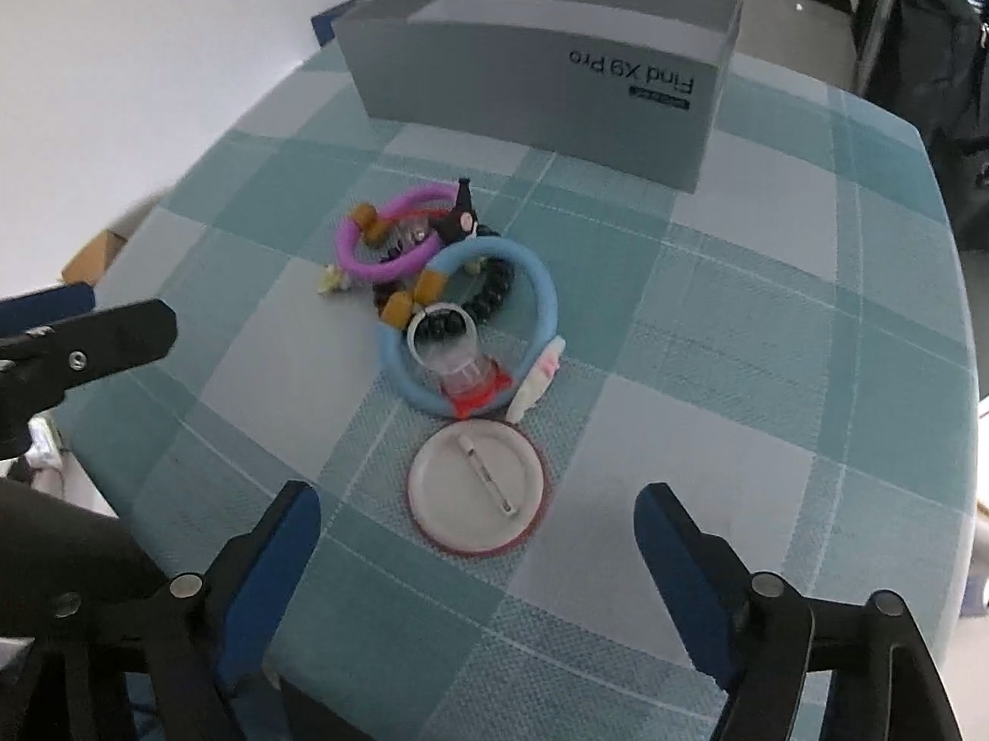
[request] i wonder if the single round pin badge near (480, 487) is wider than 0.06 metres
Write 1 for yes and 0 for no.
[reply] 0
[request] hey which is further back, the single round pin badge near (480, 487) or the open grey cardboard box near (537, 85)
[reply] open grey cardboard box
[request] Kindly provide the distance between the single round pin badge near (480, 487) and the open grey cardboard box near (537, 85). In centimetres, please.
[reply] 15.4
